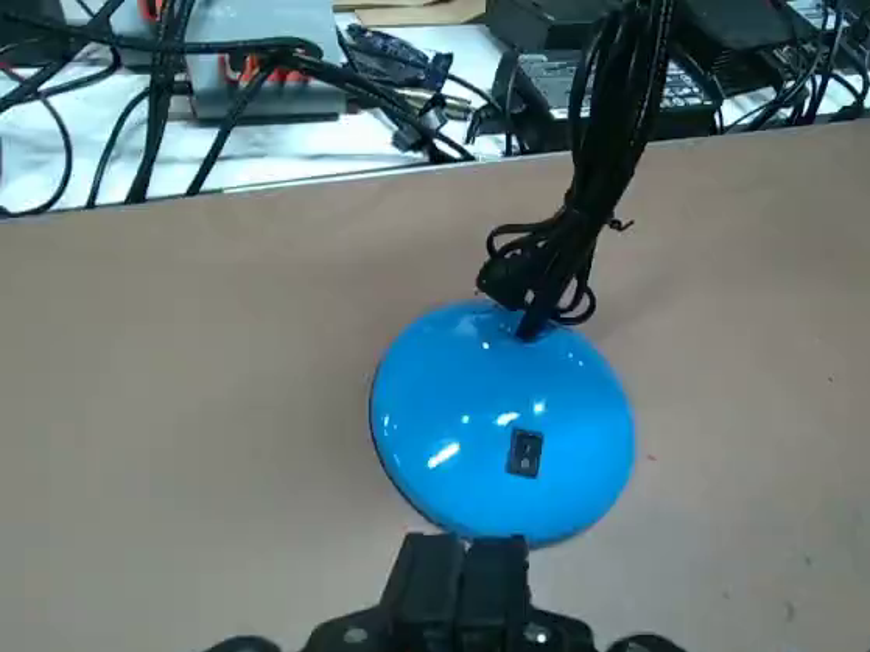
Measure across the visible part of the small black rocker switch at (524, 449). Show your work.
True size ≈ 2.0 cm
Endpoints: (522, 475), (527, 430)
Size in the image = √((527 - 522)² + (475 - 430)²) = 45 px
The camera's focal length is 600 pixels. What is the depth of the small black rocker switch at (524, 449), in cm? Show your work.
Depth = focal length × true size / size in the image = 600 × 2.0 / 45 = 26.7 cm
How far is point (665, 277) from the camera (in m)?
0.41
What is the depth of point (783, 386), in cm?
39.2
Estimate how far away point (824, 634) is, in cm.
30.5
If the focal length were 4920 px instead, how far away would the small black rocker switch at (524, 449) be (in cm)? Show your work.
Depth = focal length × true size / size in the image = 4920 × 2.0 / 45 = 218.7 cm
